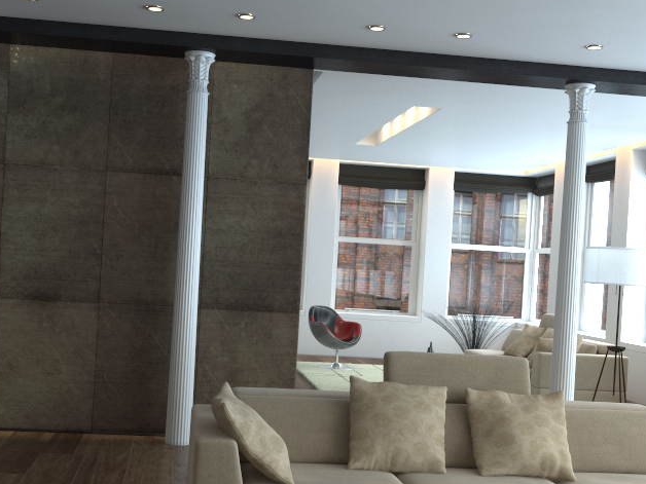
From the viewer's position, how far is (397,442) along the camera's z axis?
4.45 metres

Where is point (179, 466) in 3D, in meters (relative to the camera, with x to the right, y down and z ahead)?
(-0.95, 1.48, 5.95)

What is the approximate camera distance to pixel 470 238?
14.7 metres

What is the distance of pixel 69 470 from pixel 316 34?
338 cm

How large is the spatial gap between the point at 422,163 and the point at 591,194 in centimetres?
247

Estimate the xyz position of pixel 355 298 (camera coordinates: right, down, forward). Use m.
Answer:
(0.51, 0.89, 14.40)

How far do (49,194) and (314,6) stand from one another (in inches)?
98.9

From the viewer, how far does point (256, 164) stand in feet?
23.1

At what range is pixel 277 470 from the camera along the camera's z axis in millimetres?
4010

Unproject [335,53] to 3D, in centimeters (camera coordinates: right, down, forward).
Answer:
(9, -137, 673)

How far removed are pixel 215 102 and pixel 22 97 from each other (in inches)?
57.0

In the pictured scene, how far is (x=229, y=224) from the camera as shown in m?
7.01

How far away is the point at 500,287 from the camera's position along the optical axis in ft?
48.4

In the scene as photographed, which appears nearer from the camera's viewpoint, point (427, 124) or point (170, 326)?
point (170, 326)

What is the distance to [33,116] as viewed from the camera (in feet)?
22.3

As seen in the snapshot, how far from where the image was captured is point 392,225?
14550mm

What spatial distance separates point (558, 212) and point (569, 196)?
6.22 m

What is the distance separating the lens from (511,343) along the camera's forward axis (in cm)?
1207

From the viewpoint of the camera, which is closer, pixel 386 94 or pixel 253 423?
pixel 253 423

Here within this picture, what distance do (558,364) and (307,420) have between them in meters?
3.16

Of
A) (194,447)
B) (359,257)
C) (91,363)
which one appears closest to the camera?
(194,447)

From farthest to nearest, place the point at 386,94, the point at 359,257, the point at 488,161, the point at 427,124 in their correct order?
the point at 359,257 > the point at 488,161 > the point at 427,124 > the point at 386,94

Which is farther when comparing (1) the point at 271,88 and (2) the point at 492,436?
(1) the point at 271,88
